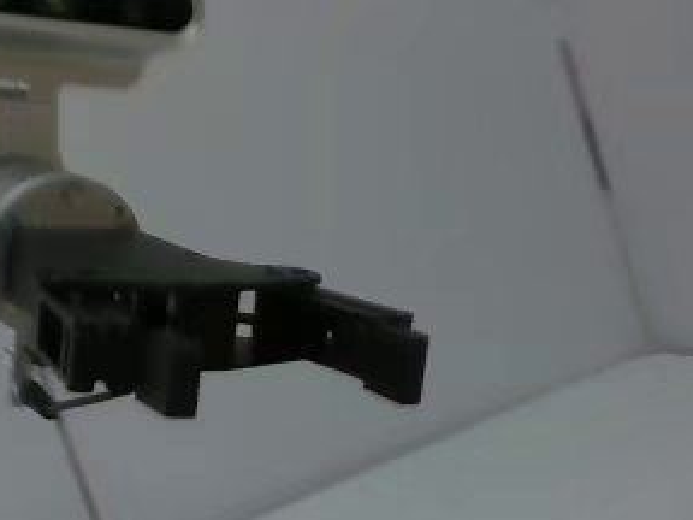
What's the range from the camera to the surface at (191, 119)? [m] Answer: The camera is 0.925 m from the surface at (191, 119).
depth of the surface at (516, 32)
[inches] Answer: It's about 39.1 in away.
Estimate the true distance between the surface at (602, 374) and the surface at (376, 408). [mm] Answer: It comes to 167 mm.
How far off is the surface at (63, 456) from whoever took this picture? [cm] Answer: That's 90.8 cm.
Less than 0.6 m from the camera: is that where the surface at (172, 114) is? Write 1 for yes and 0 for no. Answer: 0
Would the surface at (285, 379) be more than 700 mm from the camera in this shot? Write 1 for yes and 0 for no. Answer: 1
